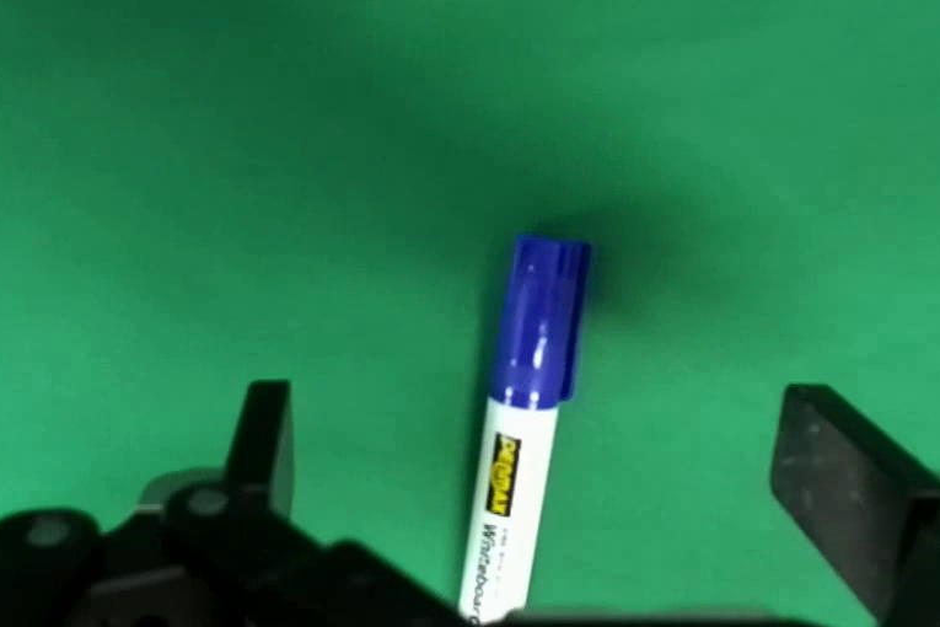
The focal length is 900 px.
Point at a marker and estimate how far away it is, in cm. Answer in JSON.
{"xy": [543, 301], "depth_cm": 19.6}
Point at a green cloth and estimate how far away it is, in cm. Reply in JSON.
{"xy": [74, 141], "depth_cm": 19.4}
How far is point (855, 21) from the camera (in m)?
0.198
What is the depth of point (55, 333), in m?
0.204
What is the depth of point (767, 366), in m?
0.216
